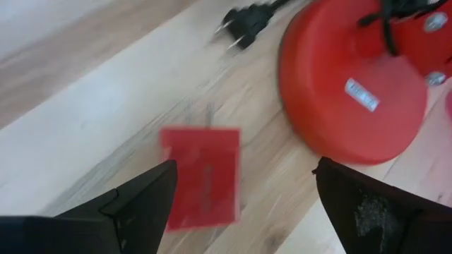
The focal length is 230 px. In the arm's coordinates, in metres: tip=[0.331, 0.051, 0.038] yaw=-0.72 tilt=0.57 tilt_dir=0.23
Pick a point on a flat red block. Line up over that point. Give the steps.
Flat red block: pixel (201, 176)
Going straight down, the gripper lands at: (220, 164)
Error right in the image ≈ -0.013 m
Error up in the image ≈ -0.006 m
Image right, in the arm's axes = (cos(yaw), sin(yaw)) = (cos(-0.72), sin(-0.72)) = (0.752, -0.659)
Image up, in the arm's axes = (-sin(yaw), cos(yaw)) = (0.659, 0.752)
Move = error right × image right + error up × image up = -0.013 × (0.752, -0.659) + (-0.006) × (0.659, 0.752) = (-0.014, 0.004) m
Goal = tip + move = (0.331, 0.051) + (-0.014, 0.004) = (0.317, 0.055) m
Length of the move = √((-0.014)² + 0.004²) = 0.015 m
Lined up to begin with (within 0.02 m)? 0.015 < 0.02, so yes
